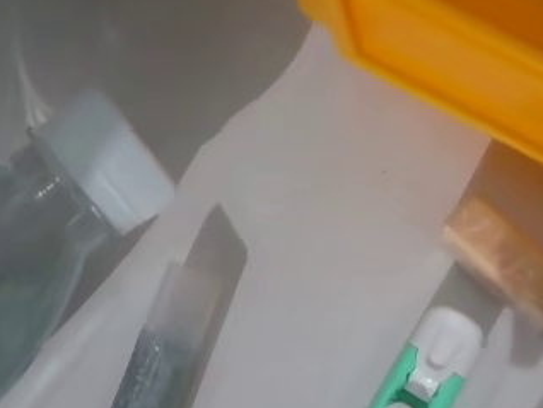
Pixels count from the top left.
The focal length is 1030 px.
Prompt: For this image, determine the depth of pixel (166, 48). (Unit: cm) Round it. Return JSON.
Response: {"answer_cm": 27}

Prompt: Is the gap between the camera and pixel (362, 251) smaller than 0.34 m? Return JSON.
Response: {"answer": true}

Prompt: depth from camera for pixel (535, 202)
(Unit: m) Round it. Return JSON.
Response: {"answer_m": 0.25}

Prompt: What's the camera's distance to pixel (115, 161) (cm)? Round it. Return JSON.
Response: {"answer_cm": 22}

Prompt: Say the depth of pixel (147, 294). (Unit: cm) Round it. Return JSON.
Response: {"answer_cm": 26}

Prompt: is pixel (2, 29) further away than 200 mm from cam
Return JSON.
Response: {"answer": true}

